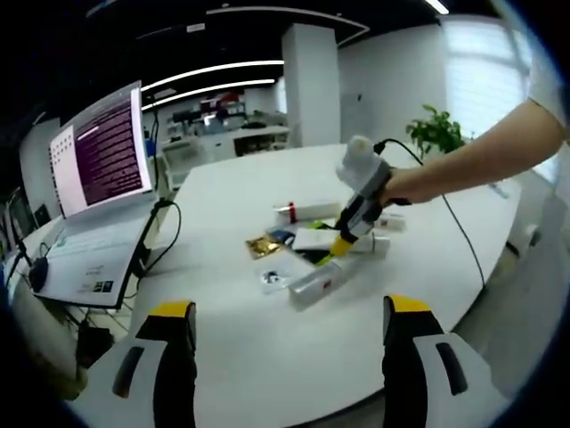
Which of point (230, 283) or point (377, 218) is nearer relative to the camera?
point (377, 218)

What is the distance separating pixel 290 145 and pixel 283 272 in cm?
177.0

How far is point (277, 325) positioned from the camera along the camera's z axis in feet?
0.763

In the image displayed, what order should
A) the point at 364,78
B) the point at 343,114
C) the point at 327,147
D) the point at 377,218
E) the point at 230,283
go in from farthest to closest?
the point at 343,114
the point at 364,78
the point at 327,147
the point at 230,283
the point at 377,218

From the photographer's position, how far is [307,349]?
197 mm

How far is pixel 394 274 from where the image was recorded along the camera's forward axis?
0.287 m

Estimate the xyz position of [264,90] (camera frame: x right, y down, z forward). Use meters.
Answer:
(-0.808, -4.033, 5.277)

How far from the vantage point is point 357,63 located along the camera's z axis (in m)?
2.611

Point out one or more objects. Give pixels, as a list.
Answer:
- open laptop [93, 178]

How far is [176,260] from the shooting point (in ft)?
1.165

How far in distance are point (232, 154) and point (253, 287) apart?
227.5 centimetres

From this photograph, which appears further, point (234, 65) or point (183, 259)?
point (234, 65)

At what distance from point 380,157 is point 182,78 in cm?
601.2

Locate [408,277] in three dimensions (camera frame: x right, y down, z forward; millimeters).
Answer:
(213, 114, 274)

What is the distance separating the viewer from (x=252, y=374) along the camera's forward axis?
16.9 centimetres

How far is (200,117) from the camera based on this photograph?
14.955 ft

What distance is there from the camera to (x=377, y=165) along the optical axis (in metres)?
0.239

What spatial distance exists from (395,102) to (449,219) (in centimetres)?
283.6
